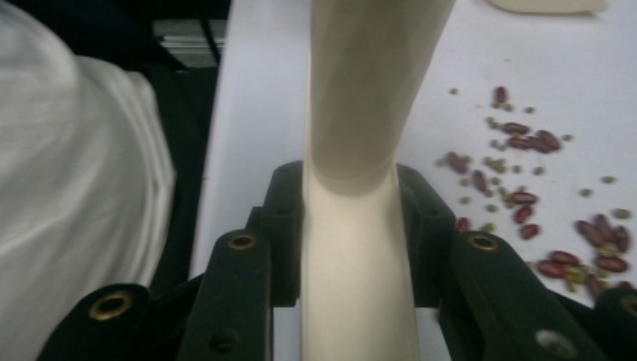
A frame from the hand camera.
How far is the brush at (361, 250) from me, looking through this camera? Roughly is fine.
Approx. 85 millimetres
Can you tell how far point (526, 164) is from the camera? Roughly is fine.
Approx. 206 millimetres
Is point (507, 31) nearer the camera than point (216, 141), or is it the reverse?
Point (216, 141)
